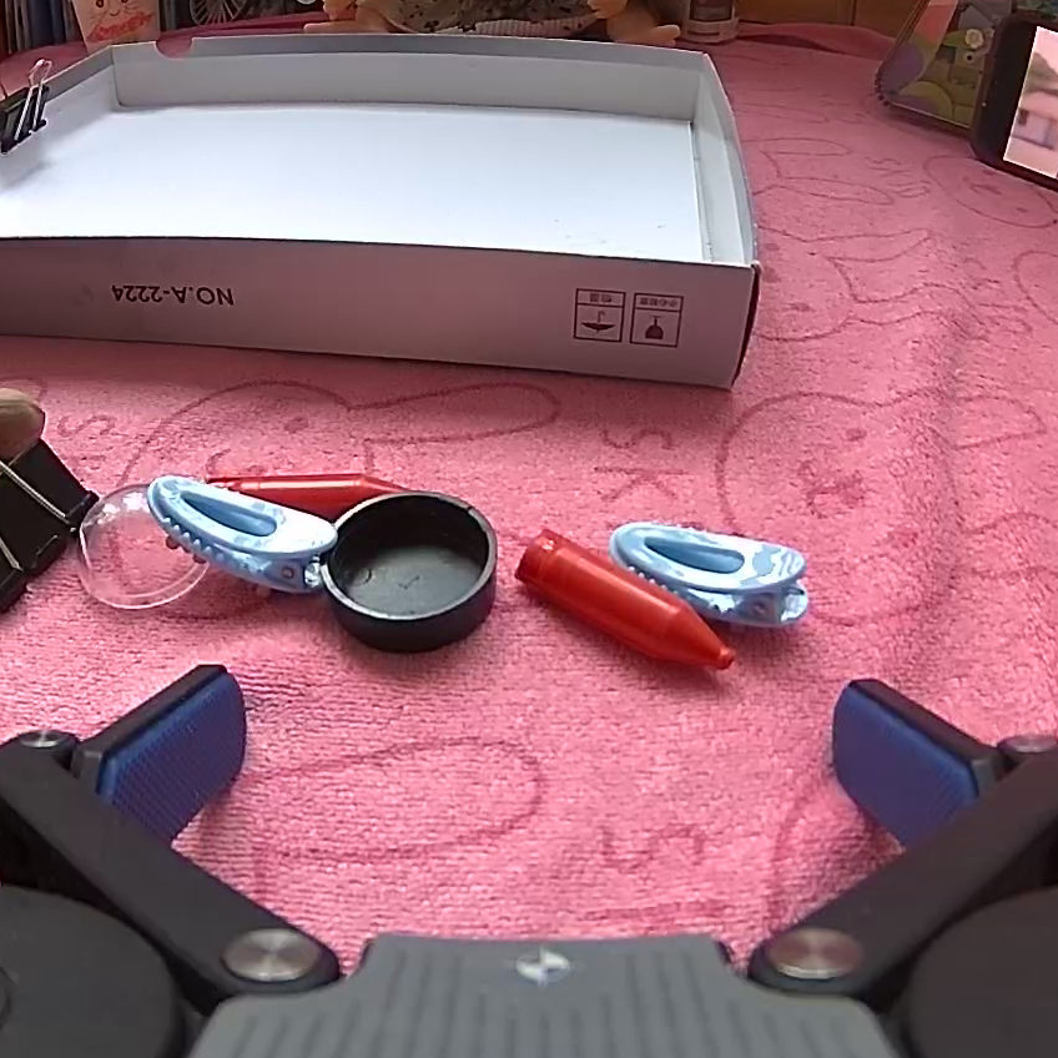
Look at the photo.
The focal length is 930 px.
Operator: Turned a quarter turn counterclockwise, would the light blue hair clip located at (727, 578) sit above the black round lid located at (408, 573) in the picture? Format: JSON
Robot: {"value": "yes"}
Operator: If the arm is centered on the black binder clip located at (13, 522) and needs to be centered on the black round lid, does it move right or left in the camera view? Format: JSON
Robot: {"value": "right"}
